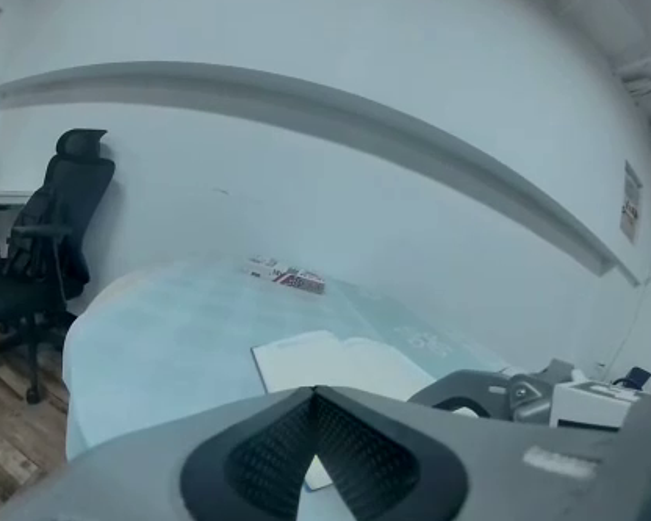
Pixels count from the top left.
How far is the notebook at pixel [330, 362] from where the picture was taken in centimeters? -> 32.6
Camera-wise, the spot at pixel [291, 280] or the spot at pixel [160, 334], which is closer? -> spot at pixel [160, 334]
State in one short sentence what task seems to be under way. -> A gripper seems to be reaching toward an open book on a table, perhaps to handle it.
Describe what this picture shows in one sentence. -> A wide-angle view past a gripper's dark fingers shows an open book and a printed box on a pale covered table against a white wall, with a black office chair to the left.
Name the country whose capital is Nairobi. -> Kenya
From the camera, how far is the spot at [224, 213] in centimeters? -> 98.5
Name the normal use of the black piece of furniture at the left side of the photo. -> Sitting at a desk
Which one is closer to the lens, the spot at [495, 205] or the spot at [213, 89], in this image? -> spot at [213, 89]
